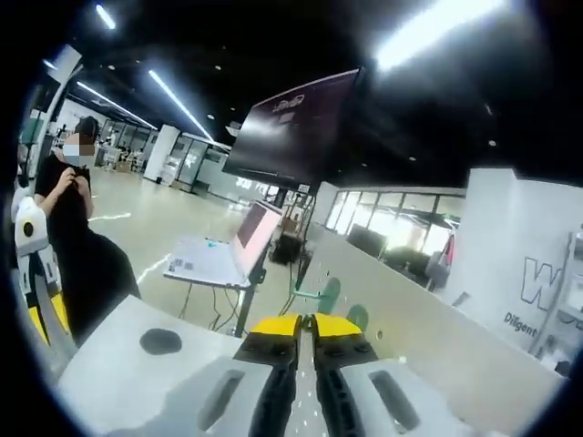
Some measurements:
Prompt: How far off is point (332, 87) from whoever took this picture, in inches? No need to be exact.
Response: Around 15 inches.

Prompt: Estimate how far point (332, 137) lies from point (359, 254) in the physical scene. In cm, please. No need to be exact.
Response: Around 29 centimetres.

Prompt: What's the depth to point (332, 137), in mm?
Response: Around 358 millimetres.

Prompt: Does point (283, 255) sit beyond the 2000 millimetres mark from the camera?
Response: Yes.

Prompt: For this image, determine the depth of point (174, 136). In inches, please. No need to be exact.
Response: Around 198 inches.

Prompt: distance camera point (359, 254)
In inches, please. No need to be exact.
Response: Around 6 inches.

